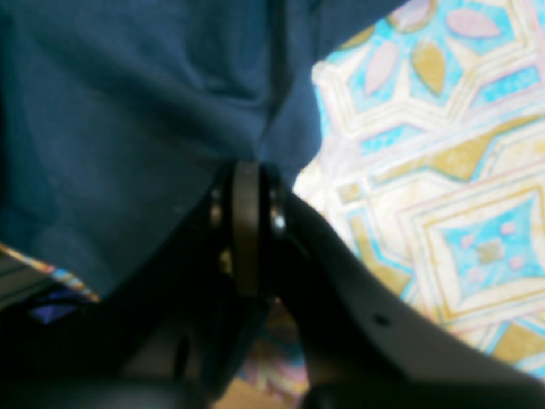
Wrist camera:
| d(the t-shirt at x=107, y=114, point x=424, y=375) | 12 cm |
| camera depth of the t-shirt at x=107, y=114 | 11 cm |
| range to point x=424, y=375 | 5 cm |
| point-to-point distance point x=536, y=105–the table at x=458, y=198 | 4 cm |
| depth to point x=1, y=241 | 12 cm |
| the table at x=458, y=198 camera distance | 11 cm |
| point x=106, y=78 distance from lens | 11 cm |
